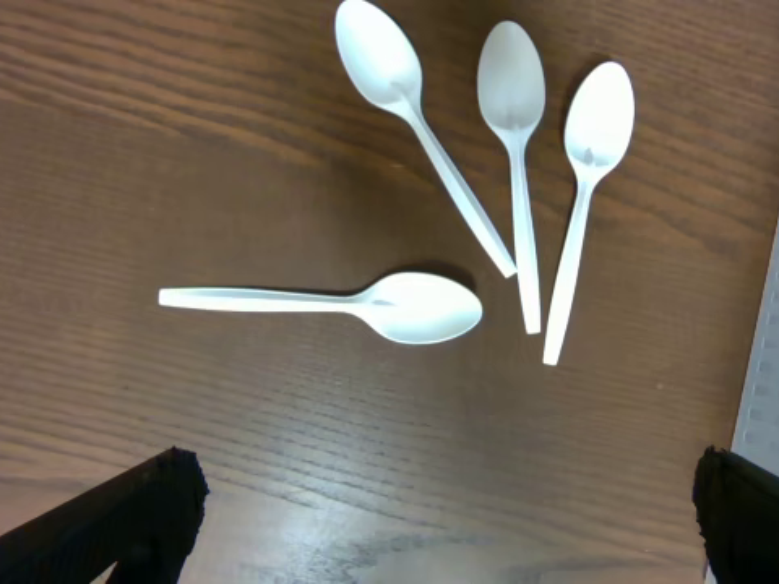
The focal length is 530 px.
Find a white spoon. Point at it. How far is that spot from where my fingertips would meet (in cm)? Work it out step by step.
Where the fingertips would meet: at (438, 478), depth ≈ 9.5 cm
White spoon: at (419, 309), depth ≈ 28.1 cm
Ahead = object depth - fingertip depth = 28.1 - 9.5 = 18.6 cm
Right of the fingertips ≈ -1.2 cm
Down from the fingertips ≈ -2.5 cm
Straight-line distance = sqrt(ahead^2 + right^2 + down^2) = sqrt(18.6^2 + (-1.2)^2 + (-2.5)^2) = 18.8 cm
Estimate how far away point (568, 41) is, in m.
0.30
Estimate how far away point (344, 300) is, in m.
0.28
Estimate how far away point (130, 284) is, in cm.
27.4
